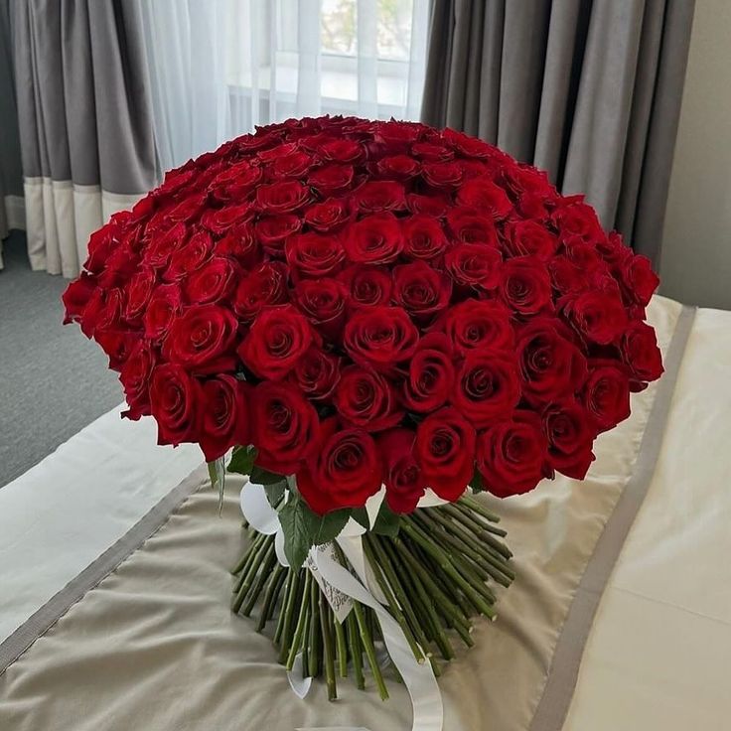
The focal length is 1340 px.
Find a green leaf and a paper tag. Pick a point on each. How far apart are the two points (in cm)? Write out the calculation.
Green leaf: at (296, 530), depth ≈ 122.8 cm
Paper tag: at (326, 587), depth ≈ 131.9 cm
Difference across the image ≈ 7.1 cm
Depth difference = 131.9 - 122.8 = 9.1 cm
Total distance = √(difference across the image² + depth difference²) = √(7.1² + 9.1²) = 11.5 cm
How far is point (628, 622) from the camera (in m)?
1.363
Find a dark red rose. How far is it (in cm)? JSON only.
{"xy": [446, 452], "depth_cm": 111.8}
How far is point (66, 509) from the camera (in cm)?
150.2
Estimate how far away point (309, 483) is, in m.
1.127
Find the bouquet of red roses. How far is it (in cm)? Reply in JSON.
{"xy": [371, 356], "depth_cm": 111.2}
